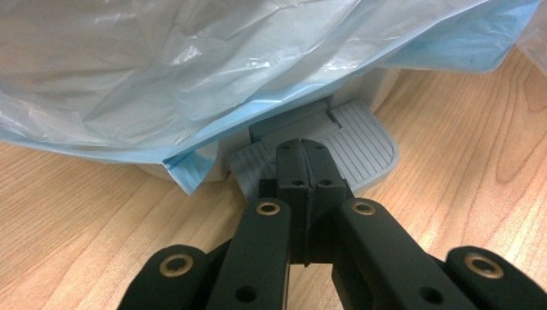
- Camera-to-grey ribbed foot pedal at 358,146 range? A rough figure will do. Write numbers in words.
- twelve centimetres
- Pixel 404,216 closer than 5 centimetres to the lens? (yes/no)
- no
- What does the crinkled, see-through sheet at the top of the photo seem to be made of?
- Thin clear plastic
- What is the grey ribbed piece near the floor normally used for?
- It looks like a foot pedal, which is pressed with a foot to operate something such as a bin lid.
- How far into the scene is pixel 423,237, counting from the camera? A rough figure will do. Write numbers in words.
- twelve centimetres
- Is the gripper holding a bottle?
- No, it isn't.
